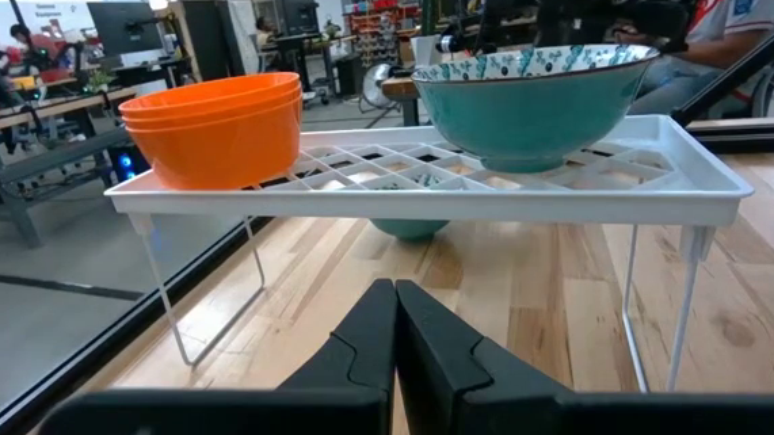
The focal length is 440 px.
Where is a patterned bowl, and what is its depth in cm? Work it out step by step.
Pixel: (533, 102)
Endpoints: (431, 121), (633, 98)
Size in the image = sqrt((633 - 431)**2 + (121 - 98)**2) = 203 px
Physical size ~ 9.8 cm
Distance = focal length * physical size / size in the image = 440 * 9.8 / 203 = 21.2 cm
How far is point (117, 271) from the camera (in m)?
2.50
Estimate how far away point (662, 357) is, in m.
0.29
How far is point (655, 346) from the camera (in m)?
0.30
